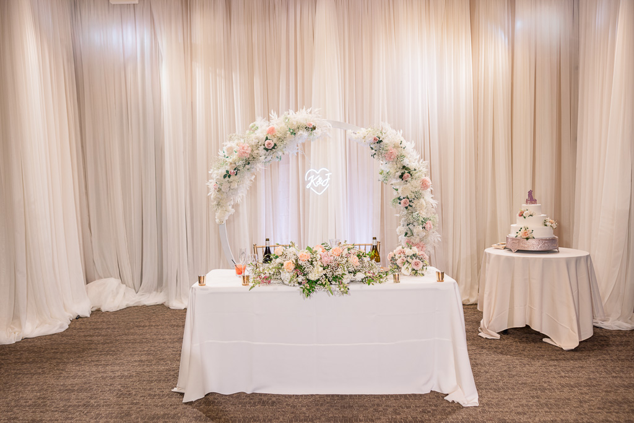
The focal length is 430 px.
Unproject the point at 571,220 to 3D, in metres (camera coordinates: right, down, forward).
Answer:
(3.04, 0.10, 5.09)

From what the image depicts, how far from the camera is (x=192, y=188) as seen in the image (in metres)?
5.39

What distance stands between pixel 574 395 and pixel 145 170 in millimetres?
5129

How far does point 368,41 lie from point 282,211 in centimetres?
233

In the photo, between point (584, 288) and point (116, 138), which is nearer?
point (584, 288)

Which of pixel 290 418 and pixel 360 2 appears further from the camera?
pixel 360 2

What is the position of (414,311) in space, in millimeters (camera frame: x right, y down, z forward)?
(648, 666, 2836)

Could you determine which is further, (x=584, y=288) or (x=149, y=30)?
(x=149, y=30)

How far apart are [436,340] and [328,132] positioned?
1746mm

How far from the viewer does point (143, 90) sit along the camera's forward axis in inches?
221

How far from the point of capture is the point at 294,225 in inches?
208

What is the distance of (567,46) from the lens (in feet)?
16.4

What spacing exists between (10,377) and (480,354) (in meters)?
3.75

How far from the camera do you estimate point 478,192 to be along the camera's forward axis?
527cm

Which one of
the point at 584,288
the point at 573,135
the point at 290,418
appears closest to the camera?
the point at 290,418

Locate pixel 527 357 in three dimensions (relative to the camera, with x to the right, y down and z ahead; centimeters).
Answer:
(172, 119, 349)

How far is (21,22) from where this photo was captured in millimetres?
4488

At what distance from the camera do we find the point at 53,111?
4930 mm

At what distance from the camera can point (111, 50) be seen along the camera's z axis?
5547 mm

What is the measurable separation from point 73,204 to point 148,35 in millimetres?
2337

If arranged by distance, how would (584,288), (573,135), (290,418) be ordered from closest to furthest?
(290,418)
(584,288)
(573,135)

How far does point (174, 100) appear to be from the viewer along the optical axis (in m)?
5.29

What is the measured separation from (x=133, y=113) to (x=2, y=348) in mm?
3057
